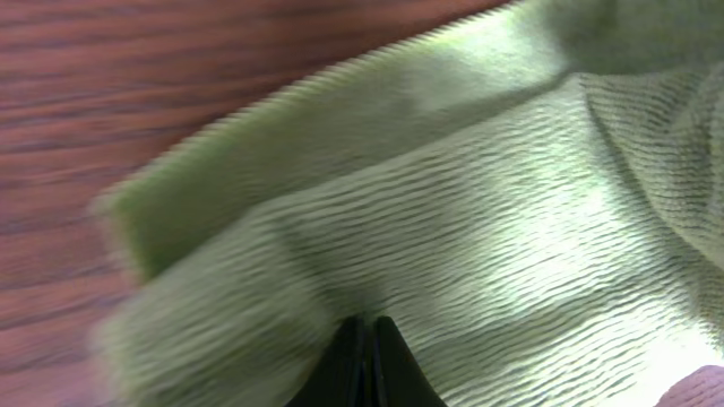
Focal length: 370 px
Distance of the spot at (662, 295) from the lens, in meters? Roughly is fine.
The camera is 0.11m from the spot at (662, 295).
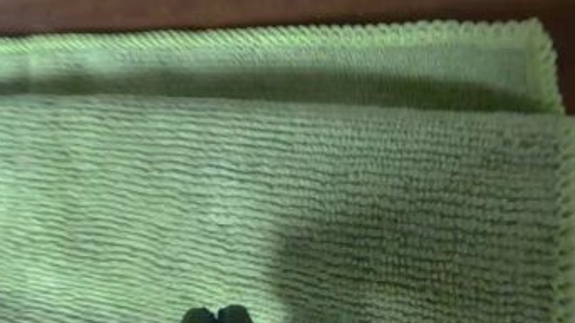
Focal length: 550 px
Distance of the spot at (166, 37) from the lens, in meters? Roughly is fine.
The camera is 0.15m from the spot at (166, 37).
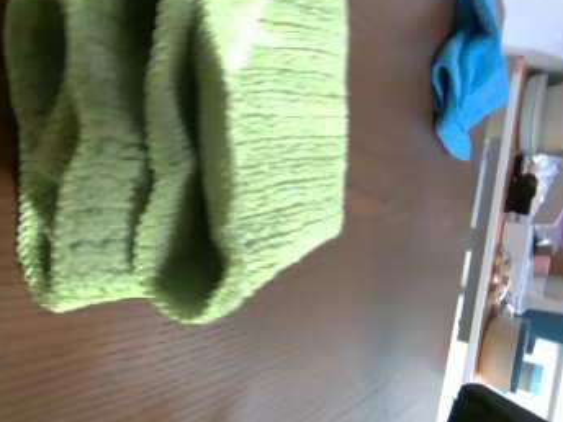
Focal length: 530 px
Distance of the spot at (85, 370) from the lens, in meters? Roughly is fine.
The camera is 0.17m from the spot at (85, 370).
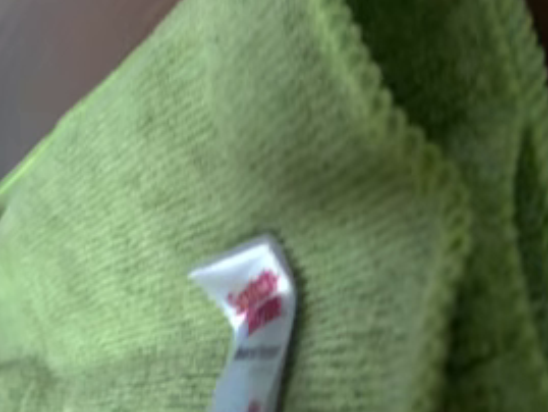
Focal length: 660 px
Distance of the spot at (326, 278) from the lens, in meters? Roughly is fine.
The camera is 0.10m from the spot at (326, 278).
